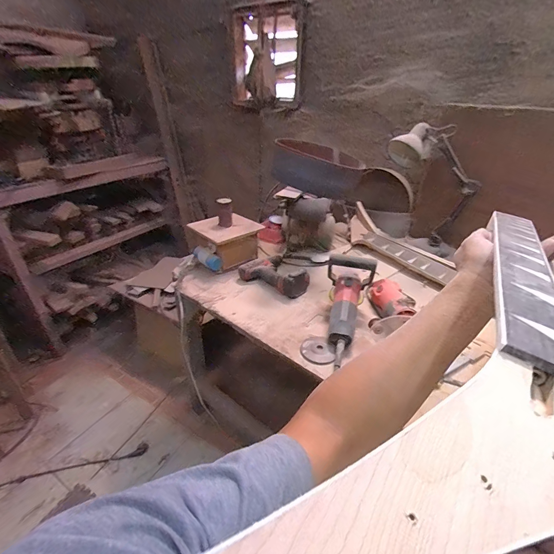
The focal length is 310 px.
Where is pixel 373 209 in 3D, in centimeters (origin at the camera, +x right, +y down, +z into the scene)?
(40.4, -28.2, 130.4)

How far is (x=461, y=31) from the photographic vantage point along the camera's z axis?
1059 millimetres

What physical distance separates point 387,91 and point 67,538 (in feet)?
4.908

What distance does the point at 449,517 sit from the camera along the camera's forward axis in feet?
0.379

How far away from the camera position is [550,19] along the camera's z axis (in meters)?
0.933

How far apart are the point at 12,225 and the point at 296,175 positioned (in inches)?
49.30

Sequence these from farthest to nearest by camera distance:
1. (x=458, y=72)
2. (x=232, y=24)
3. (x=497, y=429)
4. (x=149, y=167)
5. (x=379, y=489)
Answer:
(x=149, y=167) > (x=232, y=24) > (x=458, y=72) > (x=497, y=429) > (x=379, y=489)

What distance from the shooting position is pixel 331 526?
0.366 feet

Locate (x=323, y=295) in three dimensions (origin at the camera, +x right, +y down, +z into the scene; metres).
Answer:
(0.142, 0.056, 0.954)

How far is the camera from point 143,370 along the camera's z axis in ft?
5.238

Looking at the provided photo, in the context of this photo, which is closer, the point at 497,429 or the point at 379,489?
the point at 379,489

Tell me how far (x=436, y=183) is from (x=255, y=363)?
1.150 metres

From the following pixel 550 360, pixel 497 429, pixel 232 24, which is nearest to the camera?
pixel 497 429

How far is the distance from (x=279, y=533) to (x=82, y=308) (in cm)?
190.9

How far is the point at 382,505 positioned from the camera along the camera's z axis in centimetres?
11.7

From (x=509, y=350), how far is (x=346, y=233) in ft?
3.811

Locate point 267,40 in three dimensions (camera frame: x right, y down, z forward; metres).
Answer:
(-0.044, -1.033, 1.362)

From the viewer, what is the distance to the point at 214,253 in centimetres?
103.9

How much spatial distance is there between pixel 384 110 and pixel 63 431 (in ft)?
6.308

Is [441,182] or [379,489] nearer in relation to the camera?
[379,489]

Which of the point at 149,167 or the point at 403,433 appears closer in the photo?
the point at 403,433

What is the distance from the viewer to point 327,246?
116.9 cm

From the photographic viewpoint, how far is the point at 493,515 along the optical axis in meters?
0.117
